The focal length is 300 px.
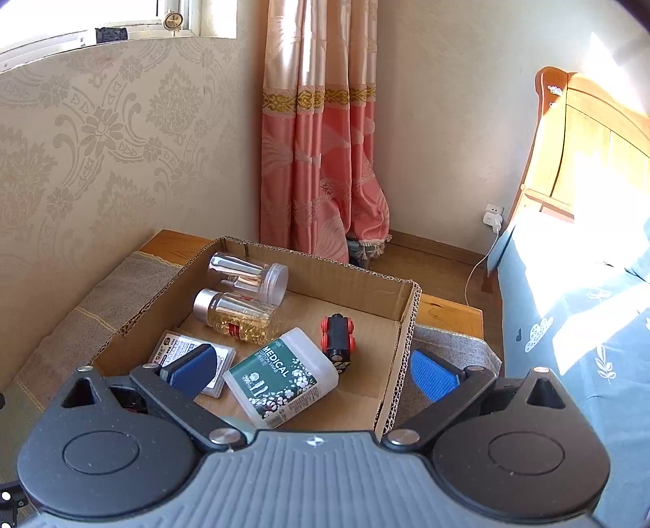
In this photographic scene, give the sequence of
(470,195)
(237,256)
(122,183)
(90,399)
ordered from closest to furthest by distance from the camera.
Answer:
(90,399), (237,256), (122,183), (470,195)

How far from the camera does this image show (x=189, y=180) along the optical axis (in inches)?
22.74

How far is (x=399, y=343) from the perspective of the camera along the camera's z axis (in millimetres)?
313

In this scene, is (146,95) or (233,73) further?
(233,73)

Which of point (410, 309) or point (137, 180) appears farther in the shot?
point (137, 180)

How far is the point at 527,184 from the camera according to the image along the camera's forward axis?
3.034 ft

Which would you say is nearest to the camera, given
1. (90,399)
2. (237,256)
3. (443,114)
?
(90,399)

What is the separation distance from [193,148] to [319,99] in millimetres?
366

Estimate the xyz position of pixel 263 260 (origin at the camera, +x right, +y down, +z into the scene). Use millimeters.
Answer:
(-64, -23, 369)

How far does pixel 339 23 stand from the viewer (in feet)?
2.014

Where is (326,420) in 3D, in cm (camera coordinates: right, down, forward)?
(1.0, 13.0, 25.5)

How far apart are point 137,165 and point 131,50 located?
207 millimetres

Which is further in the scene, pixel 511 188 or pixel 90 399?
pixel 511 188

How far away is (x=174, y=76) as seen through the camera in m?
0.417

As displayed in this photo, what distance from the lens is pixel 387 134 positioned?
1170mm

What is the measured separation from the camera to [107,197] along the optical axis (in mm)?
386

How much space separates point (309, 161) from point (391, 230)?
0.740 m

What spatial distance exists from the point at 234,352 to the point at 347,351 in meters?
0.116

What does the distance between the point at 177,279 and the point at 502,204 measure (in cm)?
138.6

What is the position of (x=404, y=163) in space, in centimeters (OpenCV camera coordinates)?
(39.4, -50.6, 122.8)

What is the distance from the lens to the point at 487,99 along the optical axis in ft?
3.043

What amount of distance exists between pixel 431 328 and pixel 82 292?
20.55 inches

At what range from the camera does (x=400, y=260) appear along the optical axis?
4.449 ft
